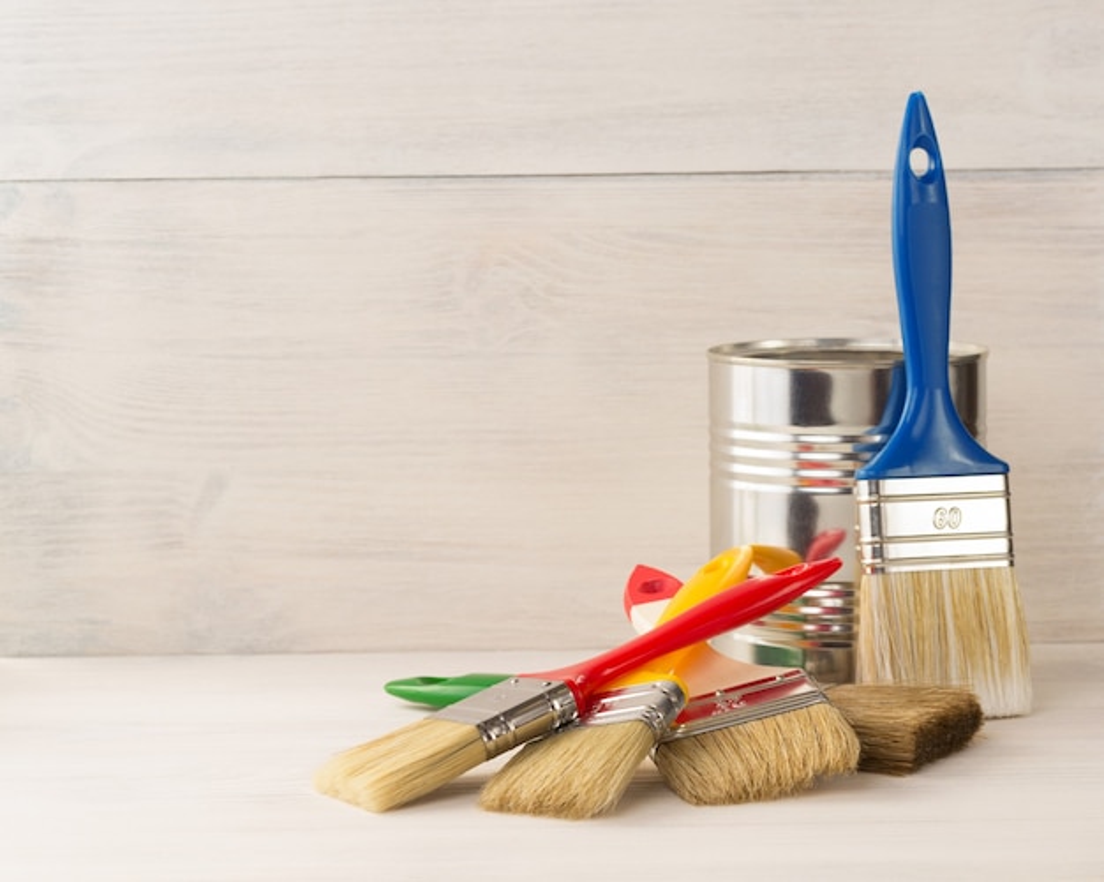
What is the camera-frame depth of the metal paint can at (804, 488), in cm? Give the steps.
Opposite edges: (847, 338), (847, 681)
Actual size across the view ≈ 13.3 cm
Size in the image = 681 - 338 = 343 px
Focal length ≈ 2930 px
Distance = focal length · actual size / size in the image = 2930 · 13.3 / 343 = 113.6 cm
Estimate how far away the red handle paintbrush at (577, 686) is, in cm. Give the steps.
Opposite edges: (339, 799), (802, 561)
Actual size across the view ≈ 18.4 cm
Size in the image = √((802 - 339)² + (799 - 561)²) = 521 px
Distance = focal length · actual size / size in the image = 2930 · 18.4 / 521 = 103.5 cm
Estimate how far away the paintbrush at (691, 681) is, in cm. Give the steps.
Opposite edges: (479, 804), (822, 692)
Actual size across the view ≈ 12.5 cm
Size in the image = √((822 - 479)² + (804 - 692)²) = 361 px
Distance = focal length · actual size / size in the image = 2930 · 12.5 / 361 = 101.5 cm
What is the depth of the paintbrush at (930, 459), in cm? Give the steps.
Opposite edges: (918, 91), (973, 692)
Actual size across the view ≈ 22.7 cm
Size in the image = √((973 - 918)² + (692 - 91)²) = 604 px
Distance = focal length · actual size / size in the image = 2930 · 22.7 / 604 = 110.1 cm
